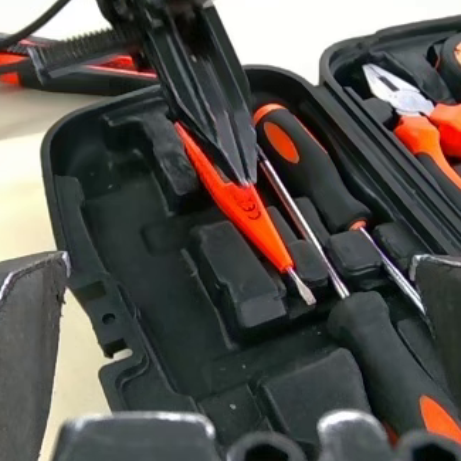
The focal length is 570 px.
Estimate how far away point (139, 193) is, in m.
0.27
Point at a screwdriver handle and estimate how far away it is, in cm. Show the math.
Pixel: (407, 402)
Endpoints: (371, 400), (420, 367)
Apparent size = √((420 - 371)² + (400 - 367)²) = 59 px
Physical size ≈ 2.1 cm
Depth = focal length · physical size / apparent size = 570 · 2.1 / 59 = 20.3 cm
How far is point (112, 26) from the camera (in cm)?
24.1
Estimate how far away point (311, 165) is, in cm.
25.5
